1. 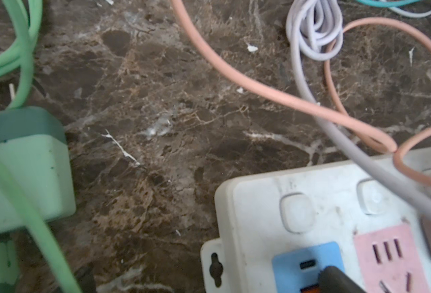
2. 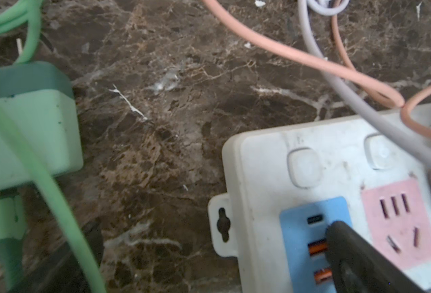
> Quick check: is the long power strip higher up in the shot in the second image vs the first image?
Yes.
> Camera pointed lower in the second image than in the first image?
Yes.
